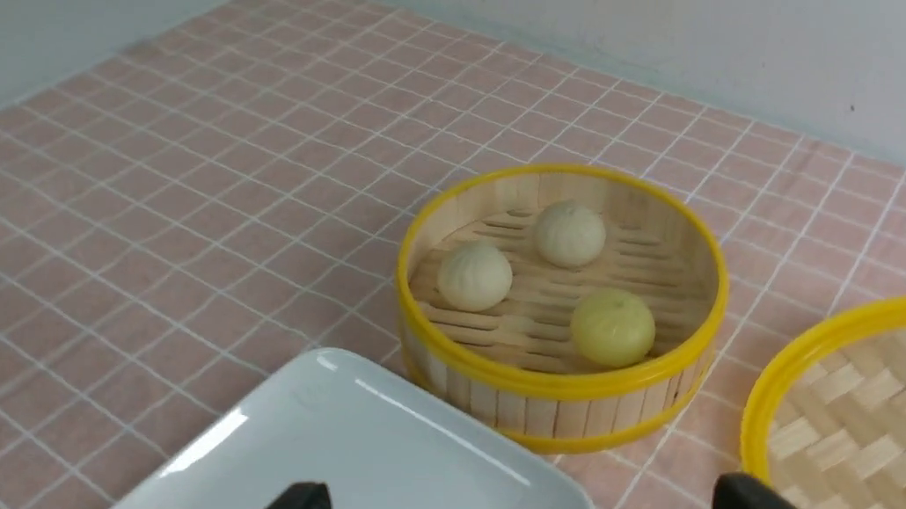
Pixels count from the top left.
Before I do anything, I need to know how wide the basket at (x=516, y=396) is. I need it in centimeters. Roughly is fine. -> 20 cm.
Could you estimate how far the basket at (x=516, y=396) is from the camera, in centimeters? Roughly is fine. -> 47 cm.
